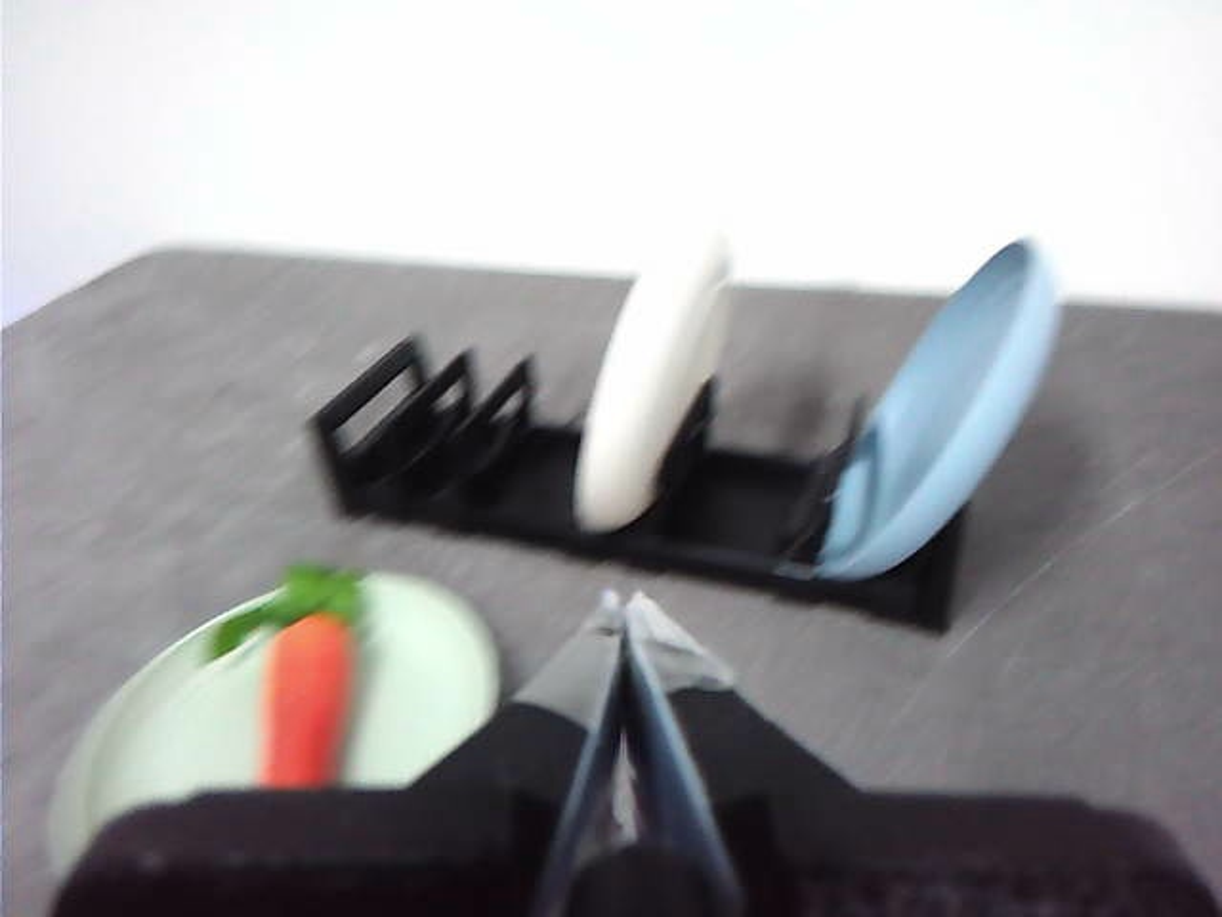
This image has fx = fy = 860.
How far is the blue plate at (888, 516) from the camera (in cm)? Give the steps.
Real size ≈ 17.3 cm
Edges: (843, 578), (1045, 263)
Apparent size = √((1045 − 843)² + (578 − 263)²) = 374 px
Depth = focal length × real size ÷ apparent size = 860 × 17.3 ÷ 374 = 39.8 cm
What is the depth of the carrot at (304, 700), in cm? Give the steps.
Real size ≈ 3.9 cm
Edges: (265, 696), (346, 705)
Apparent size = √((346 − 265)² + (705 − 696)²) = 81 px
Depth = focal length × real size ÷ apparent size = 860 × 3.9 ÷ 81 = 41.4 cm
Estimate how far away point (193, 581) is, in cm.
54.5
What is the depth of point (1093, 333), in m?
0.695
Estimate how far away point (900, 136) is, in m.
0.702
